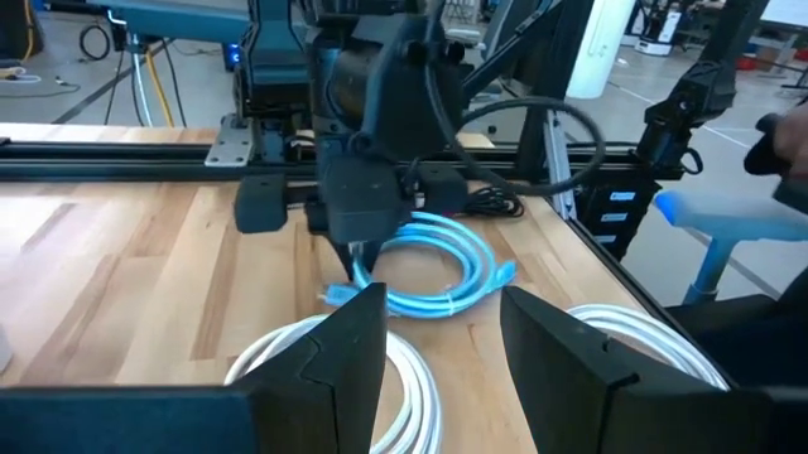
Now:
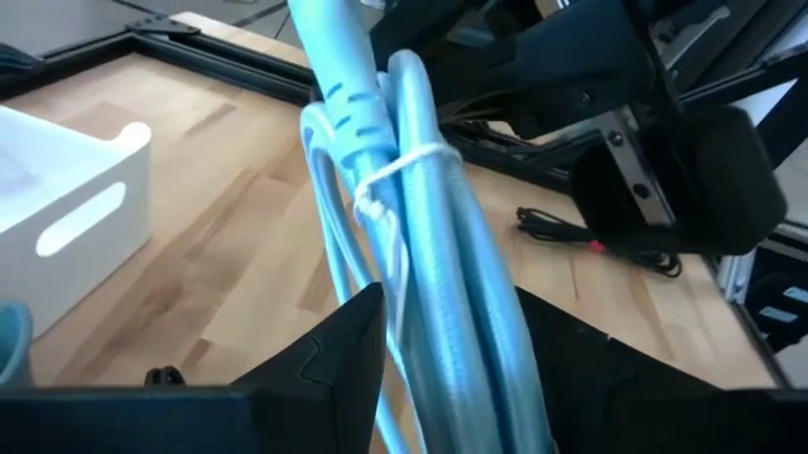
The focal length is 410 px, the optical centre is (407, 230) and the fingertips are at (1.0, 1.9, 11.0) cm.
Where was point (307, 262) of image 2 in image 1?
[191, 318]
